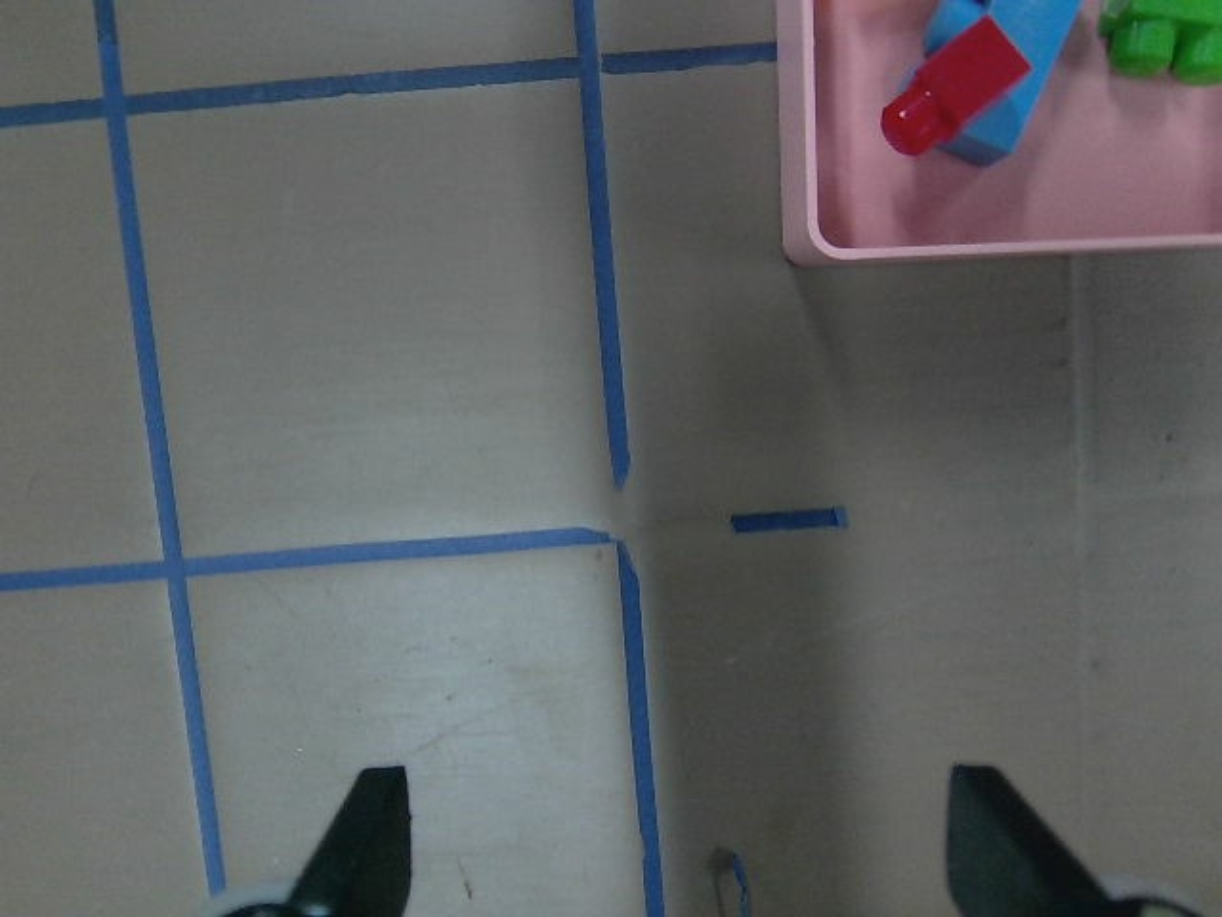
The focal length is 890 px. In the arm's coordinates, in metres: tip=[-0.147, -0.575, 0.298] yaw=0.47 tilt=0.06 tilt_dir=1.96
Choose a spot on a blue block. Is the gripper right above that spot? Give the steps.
Blue block: pixel (1037, 42)
Going straight down, the gripper lands at: (642, 537)
Gap right in the image ≈ 0.186 m
Gap up in the image ≈ 0.231 m
Image right, in the arm's axes = (cos(yaw), sin(yaw)) = (cos(0.47), sin(0.47)) = (0.892, 0.453)
Image up, in the arm's axes = (-sin(yaw), cos(yaw)) = (-0.453, 0.892)
Move = gap right × image right + gap up × image up = 0.186 × (0.892, 0.453) + 0.231 × (-0.453, 0.892) = (0.061, 0.290) m
Goal = tip + move = (-0.147, -0.575) + (0.061, 0.290) = (-0.086, -0.285) m
Distance to move = √(0.061² + 0.290²) = 0.296 m
Lined up (within 0.02 m)? 0.296 ≥ 0.02, so no
